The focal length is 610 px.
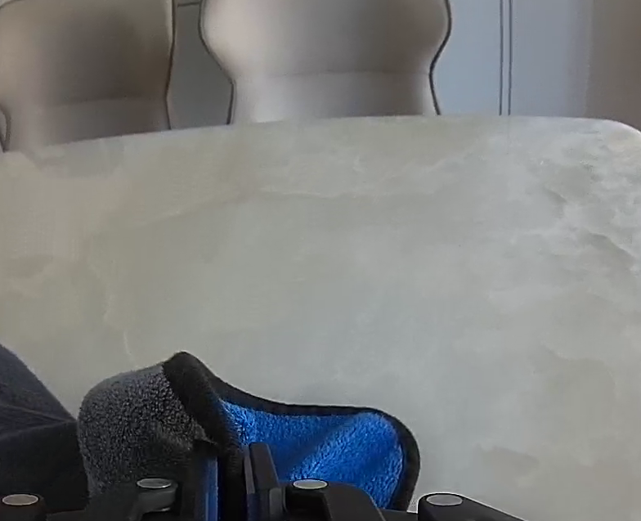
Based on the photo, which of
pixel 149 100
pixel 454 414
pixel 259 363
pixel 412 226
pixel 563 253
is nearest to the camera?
pixel 454 414

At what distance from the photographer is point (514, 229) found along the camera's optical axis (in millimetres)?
440

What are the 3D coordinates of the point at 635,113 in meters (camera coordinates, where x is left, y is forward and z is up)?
(-0.767, 1.311, 0.362)

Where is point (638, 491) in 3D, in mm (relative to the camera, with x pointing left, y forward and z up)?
(-157, 251, -105)

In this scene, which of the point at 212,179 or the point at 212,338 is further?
the point at 212,179

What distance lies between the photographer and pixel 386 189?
0.50 metres

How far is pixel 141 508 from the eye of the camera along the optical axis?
85 millimetres

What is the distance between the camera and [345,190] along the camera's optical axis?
1.645ft

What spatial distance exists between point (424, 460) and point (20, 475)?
18.4cm

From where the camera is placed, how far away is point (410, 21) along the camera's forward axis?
105.1cm

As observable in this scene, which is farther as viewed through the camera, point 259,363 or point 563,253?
point 563,253

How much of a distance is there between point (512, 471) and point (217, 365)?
17.3cm

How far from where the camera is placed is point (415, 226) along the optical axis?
1.474ft

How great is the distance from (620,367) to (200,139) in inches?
17.89

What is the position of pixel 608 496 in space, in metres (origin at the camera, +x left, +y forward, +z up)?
(-0.140, 0.251, -0.106)

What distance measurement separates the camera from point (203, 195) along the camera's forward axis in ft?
1.68

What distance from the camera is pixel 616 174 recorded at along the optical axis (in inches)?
19.79

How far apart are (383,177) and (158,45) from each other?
0.72m

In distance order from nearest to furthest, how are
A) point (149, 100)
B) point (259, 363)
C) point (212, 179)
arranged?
point (259, 363), point (212, 179), point (149, 100)

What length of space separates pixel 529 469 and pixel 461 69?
1.17m

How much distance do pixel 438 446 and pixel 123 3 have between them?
1054 millimetres

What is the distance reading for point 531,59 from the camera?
1.27 metres
